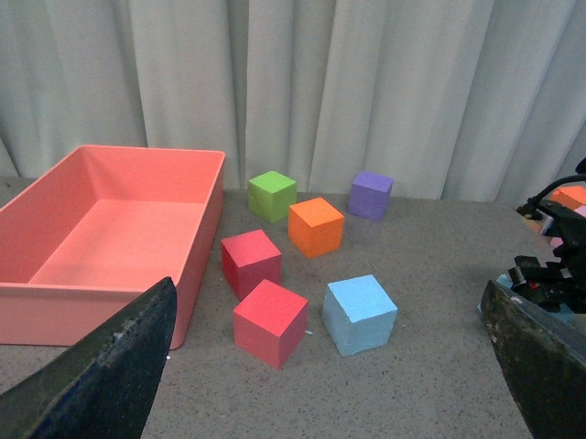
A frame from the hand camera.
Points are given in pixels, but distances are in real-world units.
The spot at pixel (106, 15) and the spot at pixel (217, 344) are 21.0 inches apart.
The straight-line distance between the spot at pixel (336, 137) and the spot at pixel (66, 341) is 19.9 inches.
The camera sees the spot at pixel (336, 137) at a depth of 25.9 inches.
